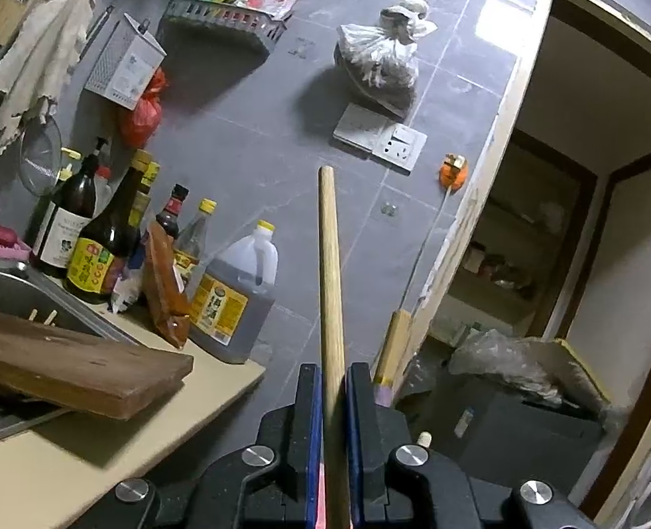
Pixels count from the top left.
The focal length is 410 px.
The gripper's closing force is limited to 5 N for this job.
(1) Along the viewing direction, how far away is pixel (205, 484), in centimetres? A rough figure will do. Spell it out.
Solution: seven centimetres
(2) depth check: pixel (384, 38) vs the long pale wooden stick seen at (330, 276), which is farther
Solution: pixel (384, 38)
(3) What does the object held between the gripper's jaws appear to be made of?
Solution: Light-coloured wood
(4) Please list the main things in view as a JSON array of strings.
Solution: ["wooden stick", "black gripper", "bottles", "plastic jug with a yellow cap", "dark wooden board", "sink", "counter", "wall socket", "hanging plastic bags", "grey tiled wall", "doorway"]
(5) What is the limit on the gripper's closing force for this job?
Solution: The closing force is limited to 5 N.
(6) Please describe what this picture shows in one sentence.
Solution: A black gripper holds a long wooden stick upright in a kitchen, with bottles on a counter to the left and a doorway to the right.
